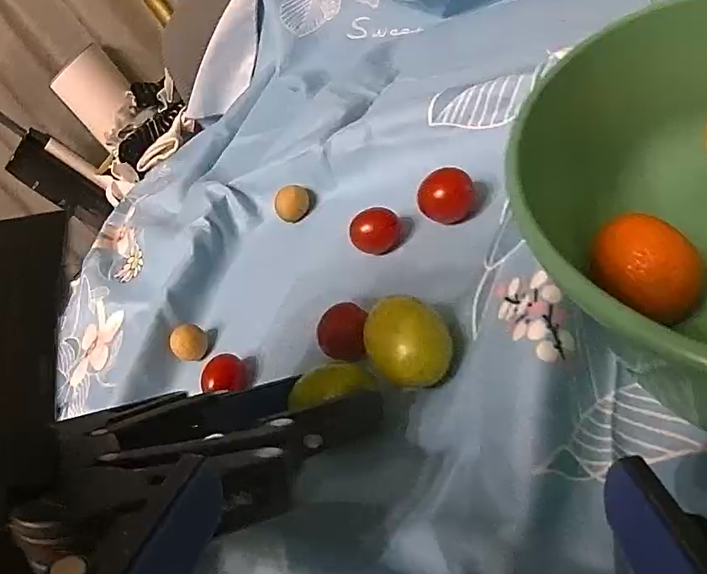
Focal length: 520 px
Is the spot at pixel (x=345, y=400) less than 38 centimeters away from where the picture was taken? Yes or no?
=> Yes.
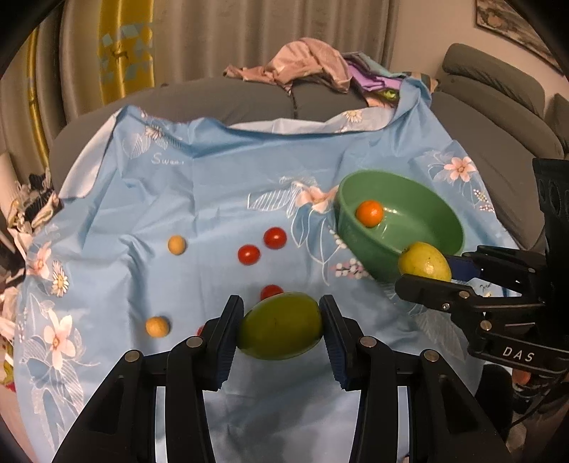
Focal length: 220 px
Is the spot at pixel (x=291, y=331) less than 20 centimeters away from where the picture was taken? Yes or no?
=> Yes.
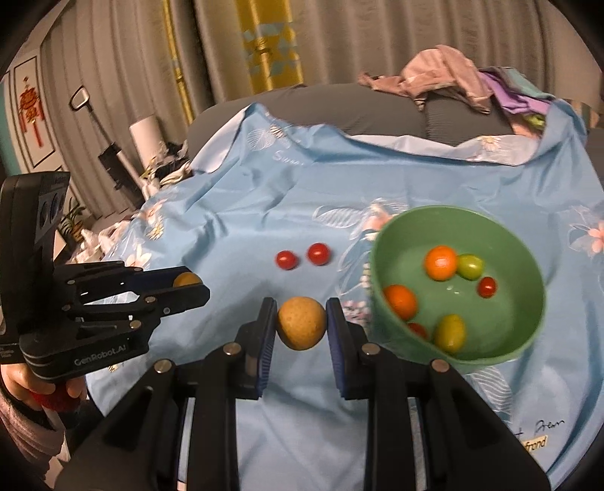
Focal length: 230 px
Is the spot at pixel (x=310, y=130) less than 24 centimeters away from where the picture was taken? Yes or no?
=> No.
